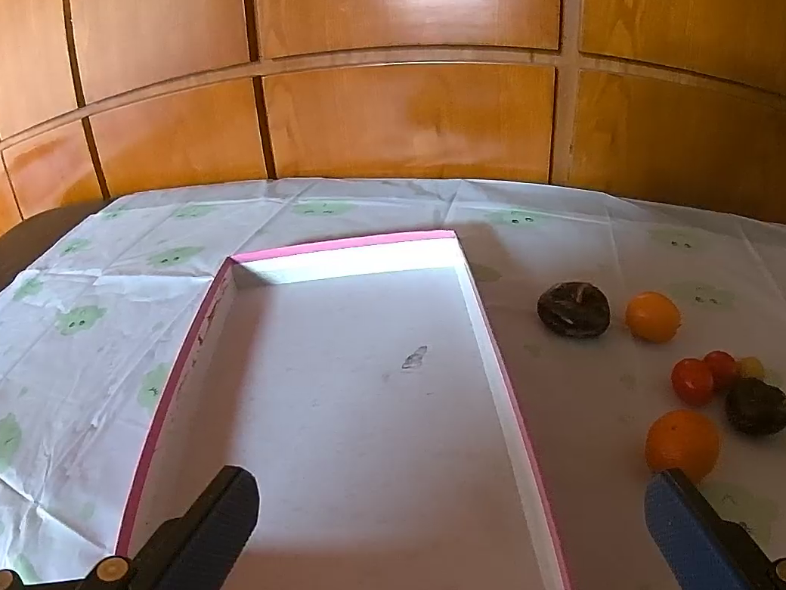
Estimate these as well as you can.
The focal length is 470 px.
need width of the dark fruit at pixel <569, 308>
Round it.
5 cm
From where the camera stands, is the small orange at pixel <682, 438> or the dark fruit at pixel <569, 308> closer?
the small orange
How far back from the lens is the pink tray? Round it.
28 cm
